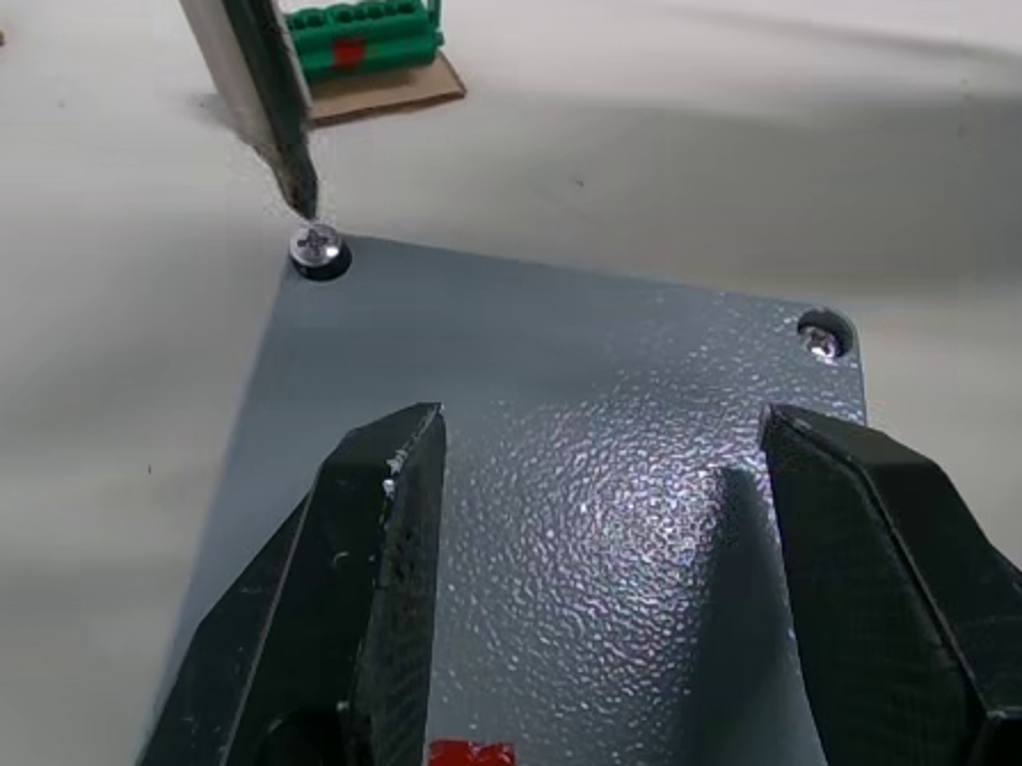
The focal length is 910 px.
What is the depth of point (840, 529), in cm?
7.7
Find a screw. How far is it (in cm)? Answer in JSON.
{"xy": [318, 250], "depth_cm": 11.4}
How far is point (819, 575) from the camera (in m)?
0.082
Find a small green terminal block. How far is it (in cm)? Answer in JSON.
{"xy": [378, 33], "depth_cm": 20.1}
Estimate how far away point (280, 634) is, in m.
0.062
